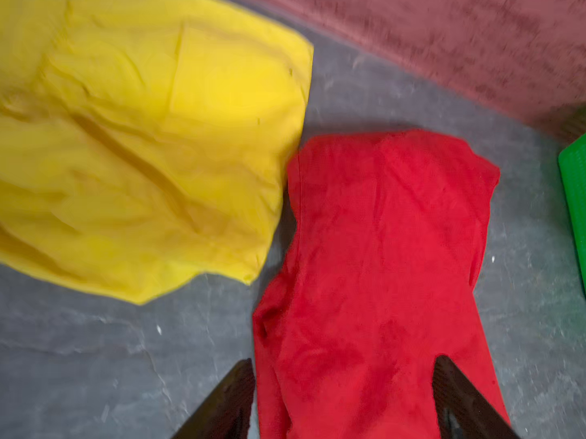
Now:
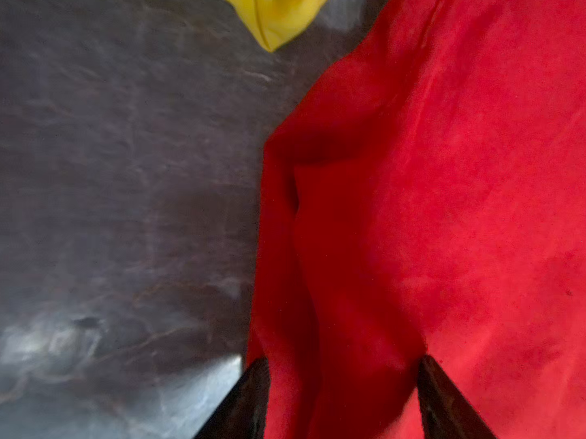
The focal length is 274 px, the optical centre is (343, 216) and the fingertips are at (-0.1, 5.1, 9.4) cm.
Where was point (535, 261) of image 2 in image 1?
[374, 328]
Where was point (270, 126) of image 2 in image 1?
[252, 308]
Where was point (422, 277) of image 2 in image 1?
[319, 348]
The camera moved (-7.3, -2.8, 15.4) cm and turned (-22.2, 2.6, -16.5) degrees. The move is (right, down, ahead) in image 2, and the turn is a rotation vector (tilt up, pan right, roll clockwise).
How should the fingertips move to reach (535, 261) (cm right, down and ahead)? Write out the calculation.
Match in image 1: (374, 328)
Lens distortion: small
Corrected for the turn = (374, 328) rotated by (22.2, -2.6, 16.5) degrees = (344, 219)
Disparity in x = 344 - 535 = -191 px
Pixels from centre = 344 - 343 = 1 px
Depth = (focal length * move right - pixels from centre * move ahead) / disparity = (274 * (-7.3) - 1 * 15.4) / (-191) = (-2000.2 - 15.4) / (-191) = -2015.6 / (-191) = 10.6 cm
Right of the camera ≈ 7.5 cm
Down from the camera ≈ 1.6 cm
Offset = (right, down, depth) - fingertips = (7.5, 1.6, 10.6) - (-0.1, 5.1, 9.4) = (7.6, -3.5, 1.2) cm
Is that point where the fingertips would close? no
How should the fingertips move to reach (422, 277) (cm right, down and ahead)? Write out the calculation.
Match in image 1: (319, 348)
Lens distortion: small
Corrected for the turn = (319, 348) rotated by (22.2, -2.6, 16.5) degrees = (290, 222)
Disparity in x = 290 - 422 = -132 px
Pixels from centre = 290 - 343 = -53 px
Depth = (focal length * move right - pixels from centre * move ahead) / disparity = (274 * (-7.3) - (-53) * 15.4) / (-132) = (-2000.2 - (-816.2)) / (-132) = -1184 / (-132) = 9.0 cm
Right of the camera = (x - centre x) * depth / focal length = (422 - 343) * 9.0 / 274 = 2.6 cm
Down from the camera = (y - centre y) * depth / focal length = (277 - 216) * 9.0 / 274 = 2.0 cm
Offset = (right, down, depth) - fingertips = (2.6, 2.0, 9.0) - (-0.1, 5.1, 9.4) = (2.7, -3.1, -0.4) cm
Is that point where the fingertips would close? no
